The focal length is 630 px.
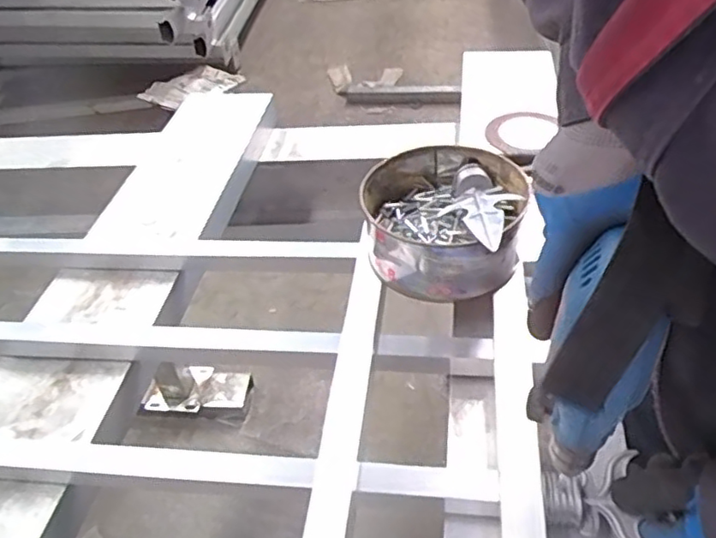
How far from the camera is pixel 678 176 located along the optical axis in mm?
206

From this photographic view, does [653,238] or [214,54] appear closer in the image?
[653,238]

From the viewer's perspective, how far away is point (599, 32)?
0.205m

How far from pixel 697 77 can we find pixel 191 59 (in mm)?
2367

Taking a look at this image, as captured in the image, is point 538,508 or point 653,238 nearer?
point 653,238

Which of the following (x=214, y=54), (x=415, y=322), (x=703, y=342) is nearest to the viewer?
(x=703, y=342)

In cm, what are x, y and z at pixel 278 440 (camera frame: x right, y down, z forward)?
(-17.2, 37.2, 135.8)

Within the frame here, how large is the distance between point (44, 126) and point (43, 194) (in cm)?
157.1

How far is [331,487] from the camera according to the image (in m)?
0.476

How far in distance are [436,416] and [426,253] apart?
85.9 centimetres

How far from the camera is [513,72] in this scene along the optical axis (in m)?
1.024

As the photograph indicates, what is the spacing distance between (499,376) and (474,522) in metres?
0.123

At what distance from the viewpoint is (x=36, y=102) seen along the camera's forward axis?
7.401ft

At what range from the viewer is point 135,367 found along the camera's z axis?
0.631 m

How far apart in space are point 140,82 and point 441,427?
1611 mm

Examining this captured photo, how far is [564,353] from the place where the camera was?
303mm

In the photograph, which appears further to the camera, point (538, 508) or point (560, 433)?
point (538, 508)

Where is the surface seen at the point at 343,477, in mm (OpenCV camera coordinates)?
(-12, 160, 482)

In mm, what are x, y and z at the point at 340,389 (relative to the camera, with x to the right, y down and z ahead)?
(-15, 105, 546)

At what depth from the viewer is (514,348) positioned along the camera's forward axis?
558 millimetres

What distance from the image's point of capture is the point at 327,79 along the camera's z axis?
2.580 metres

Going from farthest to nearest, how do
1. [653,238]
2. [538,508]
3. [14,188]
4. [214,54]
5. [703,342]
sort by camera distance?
[214,54] → [14,188] → [538,508] → [703,342] → [653,238]

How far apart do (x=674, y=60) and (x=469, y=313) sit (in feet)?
1.533
